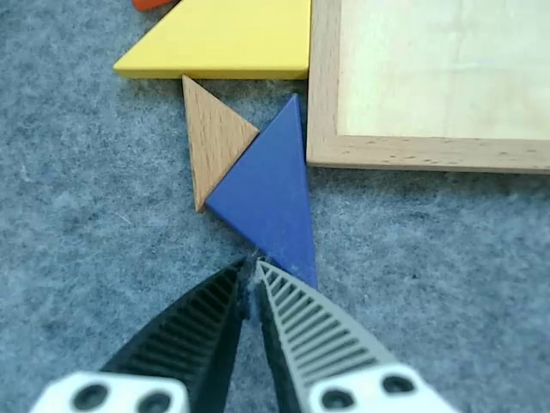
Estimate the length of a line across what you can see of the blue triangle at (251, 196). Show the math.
Real size ≈ 3.3 cm
Edge pixels: (206, 201), (307, 190)
Size in pixels = sqrt((307 - 206)^2 + (201 - 190)^2) = 102 px
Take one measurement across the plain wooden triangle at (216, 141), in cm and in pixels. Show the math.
Real size ≈ 2.2 cm
Edge pixels: (189, 144), (253, 138)
Size in pixels = sqrt((253 - 189)^2 + (144 - 138)^2) = 64 px
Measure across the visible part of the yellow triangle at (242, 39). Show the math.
Real size ≈ 5.8 cm
Edge pixels: (140, 39), (308, 39)
Size in pixels = 308 - 140 = 168 px
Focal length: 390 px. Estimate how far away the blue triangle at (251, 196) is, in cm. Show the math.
Distance = focal length * real size / size in pixels = 390 * 3.3 / 102 = 12.6 cm
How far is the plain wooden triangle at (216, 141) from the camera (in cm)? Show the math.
Distance = focal length * real size / size in pixels = 390 * 2.2 / 64 = 13.4 cm
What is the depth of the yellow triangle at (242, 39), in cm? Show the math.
Distance = focal length * real size / size in pixels = 390 * 5.8 / 168 = 13.5 cm
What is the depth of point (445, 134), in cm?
12.8
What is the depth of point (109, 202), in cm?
14.0
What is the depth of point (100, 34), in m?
0.145
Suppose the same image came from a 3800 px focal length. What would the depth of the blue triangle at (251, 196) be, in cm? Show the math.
Distance = focal length * real size / size in pixels = 3800 * 3.3 / 102 = 122.9 cm
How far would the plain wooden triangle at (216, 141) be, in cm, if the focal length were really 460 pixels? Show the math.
Distance = focal length * real size / size in pixels = 460 * 2.2 / 64 = 15.8 cm
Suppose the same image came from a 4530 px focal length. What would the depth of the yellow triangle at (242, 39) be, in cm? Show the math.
Distance = focal length * real size / size in pixels = 4530 * 5.8 / 168 = 156.4 cm
